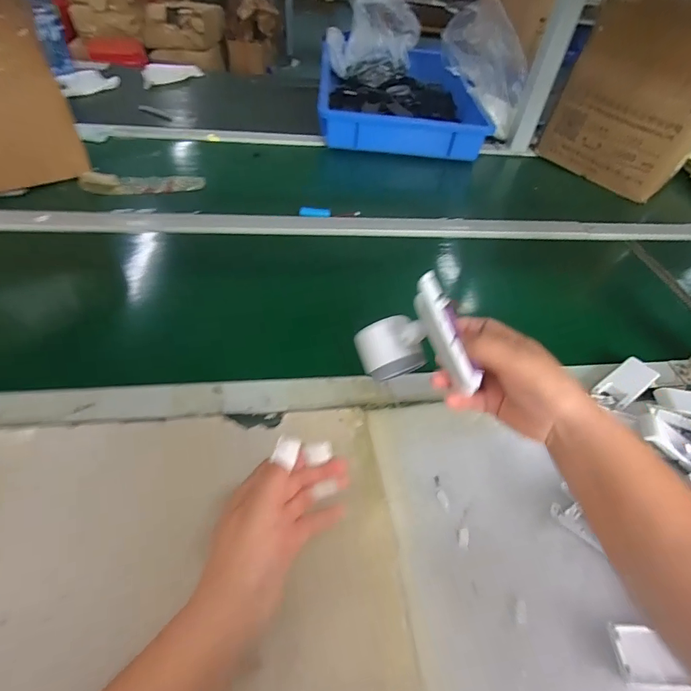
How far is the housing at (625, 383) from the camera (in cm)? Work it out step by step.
Edge pixels: (601, 404), (648, 365)
True span ~ 7.3 cm
Apparent span = sqrt((648 - 601)**2 + (404 - 365)**2) = 61 px
Focal length ~ 420 px
Depth = focal length * true span / apparent span = 420 * 7.3 / 61 = 50.3 cm
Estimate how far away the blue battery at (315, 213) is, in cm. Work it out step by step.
Edge pixels: (298, 211), (331, 214)
True span ~ 5.8 cm
Apparent span = sqrt((331 - 298)**2 + (214 - 211)**2) = 33 px
Depth = focal length * true span / apparent span = 420 * 5.8 / 33 = 73.8 cm
